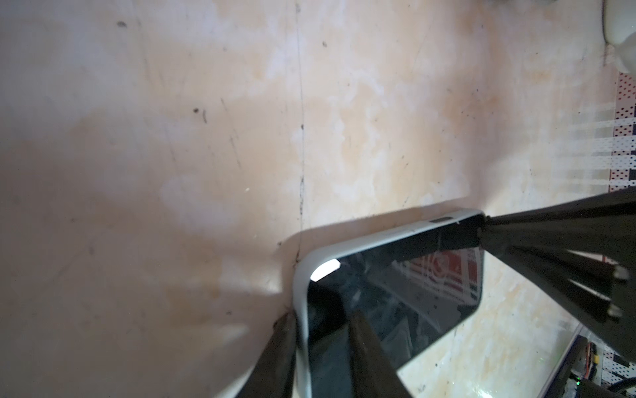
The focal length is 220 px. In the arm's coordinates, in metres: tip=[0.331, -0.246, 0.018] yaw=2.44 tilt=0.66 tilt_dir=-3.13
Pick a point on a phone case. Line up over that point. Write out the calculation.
Phone case: at (300, 293)
Where the gripper would land: (321, 326)
Error right in the image ≈ -0.009 m
Error up in the image ≈ 0.016 m
Image right, in the arm's axes = (cos(yaw), sin(yaw)) = (cos(2.44), sin(2.44)) = (-0.764, 0.645)
Image up, in the arm's axes = (-sin(yaw), cos(yaw)) = (-0.645, -0.764)
Move = error right × image right + error up × image up = -0.009 × (-0.764, 0.645) + 0.016 × (-0.645, -0.764) = (-0.003, -0.018) m
Target = tip + move = (0.331, -0.246) + (-0.003, -0.018) = (0.328, -0.264) m
Distance to move = √((-0.003)² + (-0.018)²) = 0.018 m
Lined up before moving (within 0.02 m)? 0.018 < 0.02, so yes
